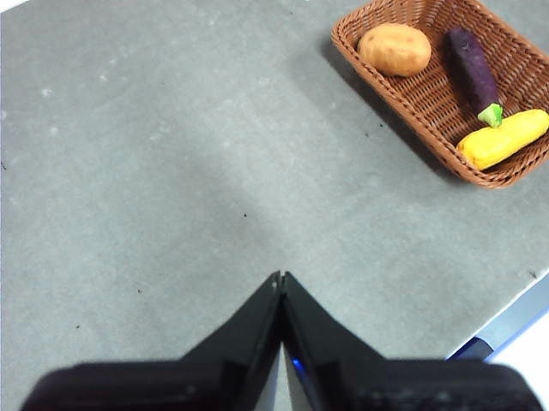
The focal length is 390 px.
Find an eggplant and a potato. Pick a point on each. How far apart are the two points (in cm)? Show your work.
Eggplant: at (473, 73), depth ~ 48.7 cm
Potato: at (395, 49), depth ~ 49.2 cm
Gap across the image ~ 10.1 cm
Depth gap = 49.2 - 48.7 = 0.5 cm
Distance = sqrt(gap across the image**2 + depth gap**2) = sqrt(10.1**2 + 0.5**2) = 10.1 cm
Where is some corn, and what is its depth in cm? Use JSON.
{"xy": [503, 139], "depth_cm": 44.0}
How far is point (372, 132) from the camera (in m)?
0.512
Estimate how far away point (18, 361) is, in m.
0.416
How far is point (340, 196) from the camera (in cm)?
47.8
